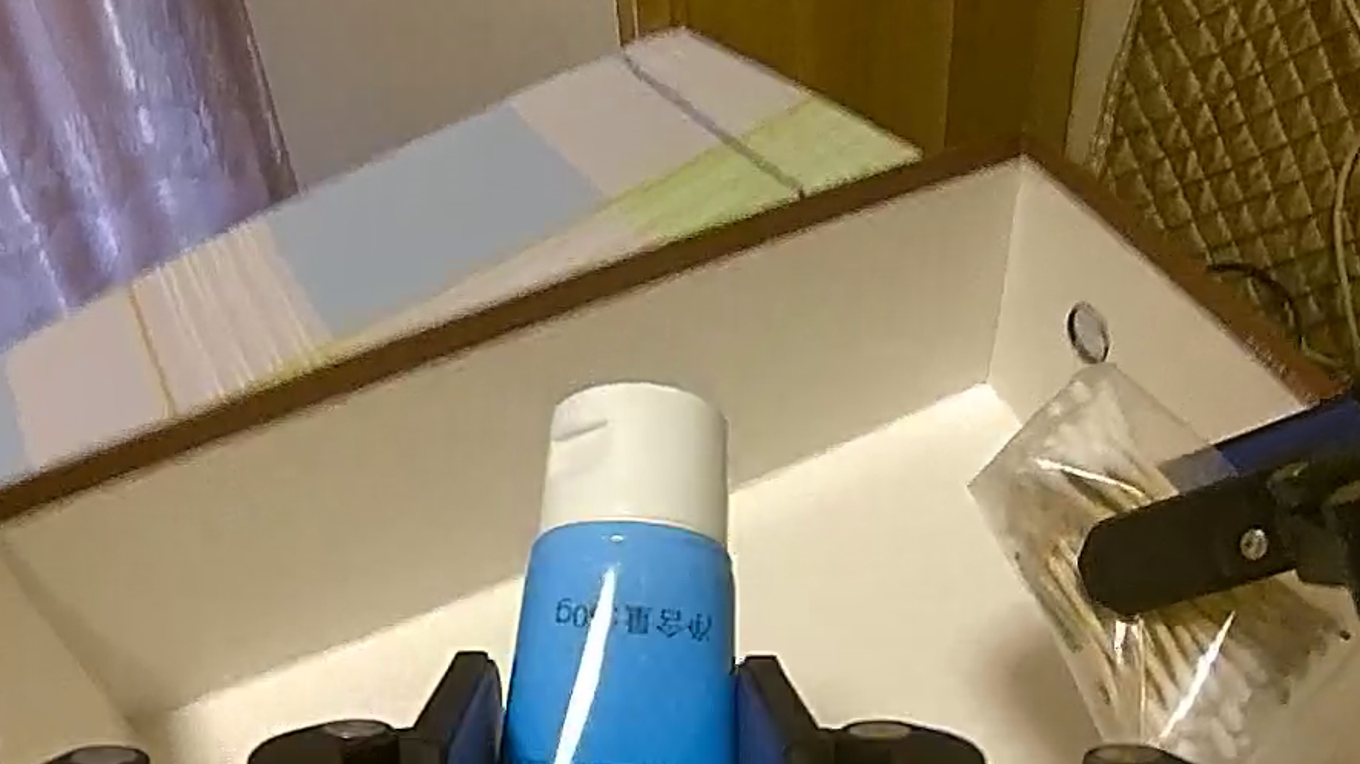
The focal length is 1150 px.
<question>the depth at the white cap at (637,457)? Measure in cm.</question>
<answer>In camera coordinates, the white cap at (637,457) has a depth of 15.3 centimetres.</answer>
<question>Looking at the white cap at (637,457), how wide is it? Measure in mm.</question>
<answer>The breadth of the white cap at (637,457) is about 24 millimetres.</answer>
